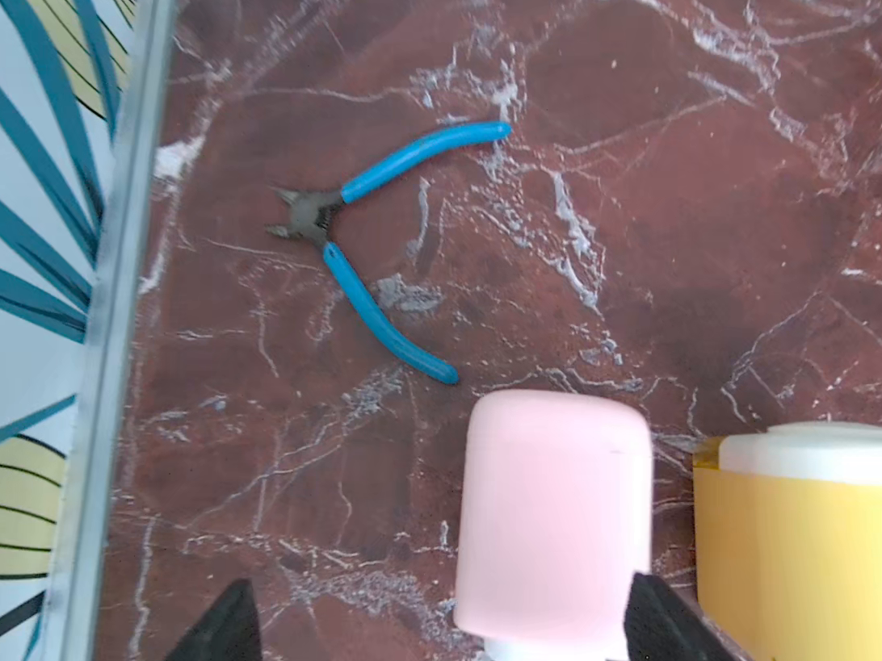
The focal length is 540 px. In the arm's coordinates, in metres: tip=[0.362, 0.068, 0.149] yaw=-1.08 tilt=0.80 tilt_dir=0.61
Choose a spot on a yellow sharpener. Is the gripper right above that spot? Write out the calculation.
Yellow sharpener: pixel (827, 565)
Spot straight below the gripper: (470, 554)
Offset right in the image ≈ 0.091 m
Offset up in the image ≈ -0.001 m
Image right, in the arm's axes = (cos(yaw), sin(yaw)) = (cos(-1.08), sin(-1.08)) = (0.471, -0.882)
Image up, in the arm's axes = (-sin(yaw), cos(yaw)) = (0.882, 0.471)
Move = offset right * image right + offset up * image up = 0.091 * (0.471, -0.882) + (-0.001) * (0.882, 0.471) = (0.042, -0.081) m
Target = tip + move = (0.362, 0.068) + (0.042, -0.081) = (0.404, -0.013) m
Length of the move = sqrt(0.042^2 + (-0.081)^2) = 0.091 m
Lined up (within 0.02 m)? 0.091 >= 0.02, so no
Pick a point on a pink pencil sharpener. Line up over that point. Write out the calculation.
Pink pencil sharpener: pixel (551, 522)
Spot straight below the gripper: (470, 554)
Offset right in the image ≈ 0.023 m
Offset up in the image ≈ 0.008 m
Image right, in the arm's axes = (cos(yaw), sin(yaw)) = (cos(-1.08), sin(-1.08)) = (0.471, -0.882)
Image up, in the arm's axes = (-sin(yaw), cos(yaw)) = (0.882, 0.471)
Move = offset right * image right + offset up * image up = 0.023 * (0.471, -0.882) + 0.008 * (0.882, 0.471) = (0.018, -0.017) m
Target = tip + move = (0.362, 0.068) + (0.018, -0.017) = (0.380, 0.051) m
Length of the move = sqrt(0.018^2 + (-0.017)^2) = 0.025 m
Lined up before the move (within 0.02 m)? 0.025 >= 0.02, so no
